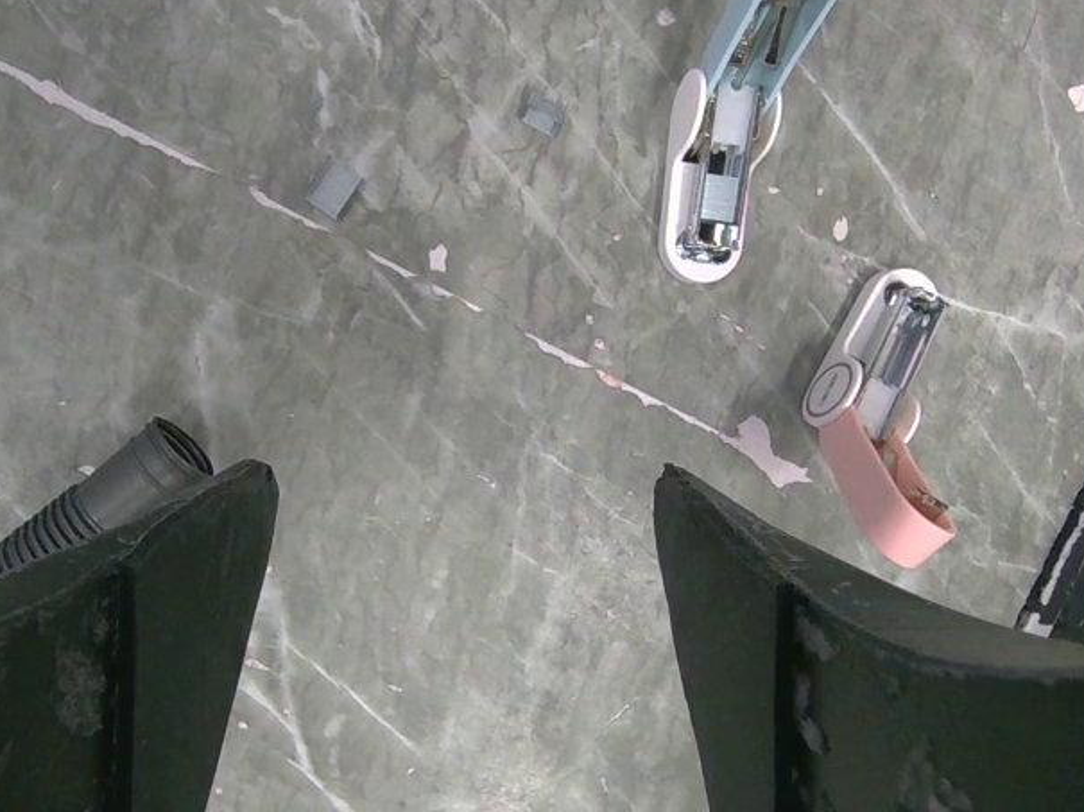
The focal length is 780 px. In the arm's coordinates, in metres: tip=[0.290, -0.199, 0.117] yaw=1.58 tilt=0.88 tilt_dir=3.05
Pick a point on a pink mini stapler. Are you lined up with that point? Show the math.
Pink mini stapler: pixel (860, 409)
Spot straight below the gripper: (434, 435)
Gap right in the picture ~ 0.139 m
Gap up in the picture ~ 0.010 m
Picture right, in the arm's axes = (cos(yaw), sin(yaw)) = (cos(1.58), sin(1.58)) = (-0.009, 1.000)
Picture up, in the arm's axes = (-sin(yaw), cos(yaw)) = (-1.000, -0.009)
Move = gap right * picture right + gap up * picture up = 0.139 * (-0.009, 1.000) + 0.010 * (-1.000, -0.009) = (-0.011, 0.139) m
Target = tip + move = (0.290, -0.199) + (-0.011, 0.139) = (0.279, -0.060) m
Length of the move = sqrt((-0.011)**2 + 0.139**2) = 0.139 m
Lined up (within 0.02 m)? 0.139 >= 0.02, so no
